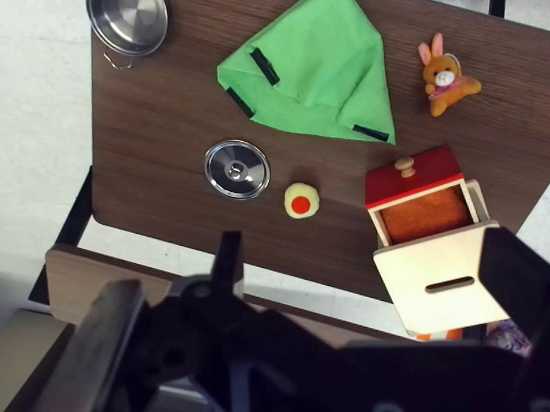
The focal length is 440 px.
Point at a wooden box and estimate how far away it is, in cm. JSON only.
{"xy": [437, 274], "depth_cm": 53.7}
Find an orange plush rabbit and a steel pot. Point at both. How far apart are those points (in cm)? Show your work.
Orange plush rabbit: pixel (441, 81), depth ≈ 49.2 cm
Steel pot: pixel (128, 14), depth ≈ 53.7 cm
Offset across the image ≈ 37.8 cm
Depth offset = 53.7 − 49.2 = 4.5 cm
Distance = √(offset across the image² + depth offset²) = √(37.8² + 4.5²) = 38.1 cm
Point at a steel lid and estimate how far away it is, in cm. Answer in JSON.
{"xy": [237, 169], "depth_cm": 62.7}
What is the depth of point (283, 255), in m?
0.703
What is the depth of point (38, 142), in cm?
161.6
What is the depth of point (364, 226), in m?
0.649
